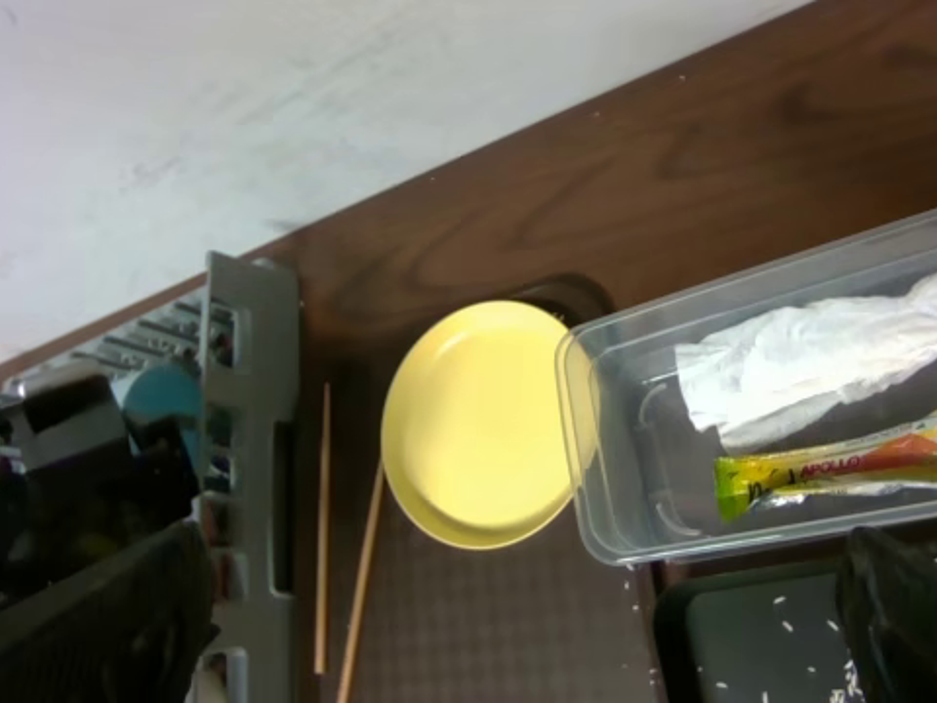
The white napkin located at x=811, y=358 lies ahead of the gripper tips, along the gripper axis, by 263 mm.
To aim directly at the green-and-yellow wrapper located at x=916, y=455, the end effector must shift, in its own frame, down.
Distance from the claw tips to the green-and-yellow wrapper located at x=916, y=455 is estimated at 325 mm.
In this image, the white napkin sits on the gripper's right.
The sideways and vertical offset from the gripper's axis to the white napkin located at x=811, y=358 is 170 mm right and 87 mm down.
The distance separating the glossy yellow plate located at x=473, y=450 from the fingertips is 401 mm.
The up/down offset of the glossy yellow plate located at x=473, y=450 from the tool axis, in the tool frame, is 204 mm down.
